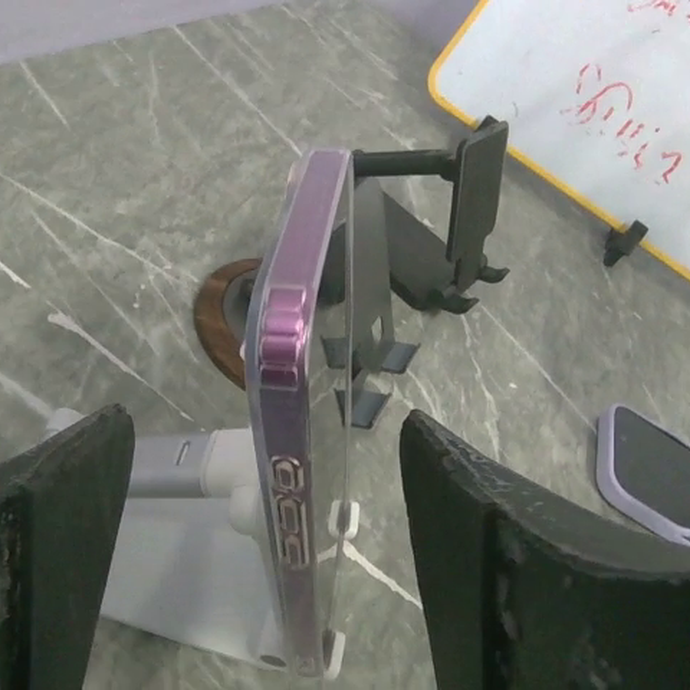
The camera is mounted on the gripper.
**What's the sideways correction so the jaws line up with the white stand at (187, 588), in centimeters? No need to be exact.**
Probably 3 cm left.

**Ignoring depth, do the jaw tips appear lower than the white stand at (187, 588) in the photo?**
No.

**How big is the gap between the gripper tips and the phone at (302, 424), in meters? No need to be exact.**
0.04 m away.

